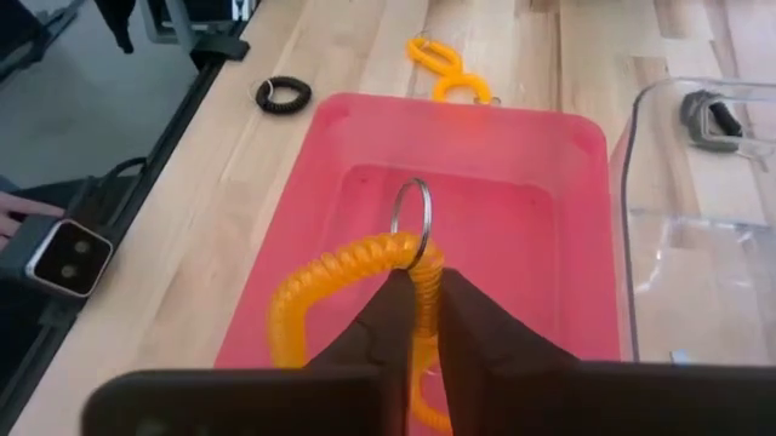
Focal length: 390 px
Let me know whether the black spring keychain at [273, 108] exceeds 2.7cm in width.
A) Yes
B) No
A
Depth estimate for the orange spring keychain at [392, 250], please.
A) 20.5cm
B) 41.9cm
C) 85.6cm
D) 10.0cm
D
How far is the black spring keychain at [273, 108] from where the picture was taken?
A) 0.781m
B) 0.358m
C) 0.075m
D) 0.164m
B
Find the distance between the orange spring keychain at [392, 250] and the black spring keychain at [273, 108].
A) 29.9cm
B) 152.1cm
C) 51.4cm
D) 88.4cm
A
